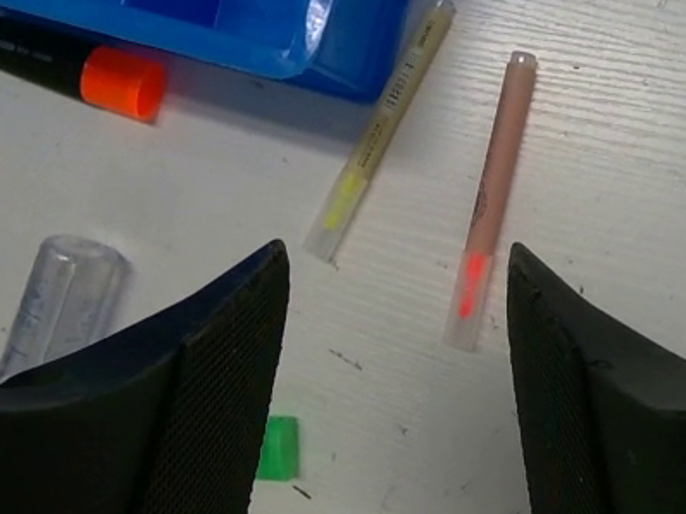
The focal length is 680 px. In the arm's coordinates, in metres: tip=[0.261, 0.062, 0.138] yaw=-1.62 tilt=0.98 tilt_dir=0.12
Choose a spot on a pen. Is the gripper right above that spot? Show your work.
Pen: pixel (464, 323)
Going straight down, the gripper lands at: (484, 247)
Offset right in the picture: about -0.009 m
Offset up in the picture: about -0.029 m
Picture right, in the arm's axes = (cos(yaw), sin(yaw)) = (cos(-1.62), sin(-1.62)) = (-0.049, -0.999)
Picture up, in the arm's axes = (-sin(yaw), cos(yaw)) = (0.999, -0.049)
Move = offset right * picture right + offset up * picture up = -0.009 * (-0.049, -0.999) + (-0.029) * (0.999, -0.049) = (-0.029, 0.010) m
Goal = tip + move = (0.261, 0.062) + (-0.029, 0.010) = (0.232, 0.072) m
Length of the move = sqrt((-0.029)^2 + 0.010^2) = 0.031 m
Lined up (within 0.02 m)? 0.031 >= 0.02, so no
